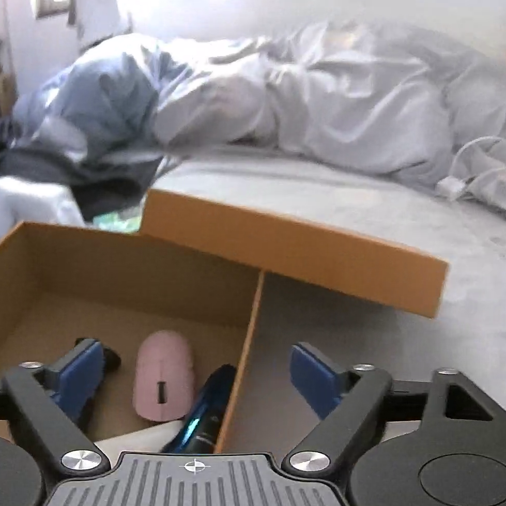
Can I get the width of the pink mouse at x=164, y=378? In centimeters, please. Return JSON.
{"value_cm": 5.5}
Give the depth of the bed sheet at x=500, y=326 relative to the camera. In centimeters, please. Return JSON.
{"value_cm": 39.0}
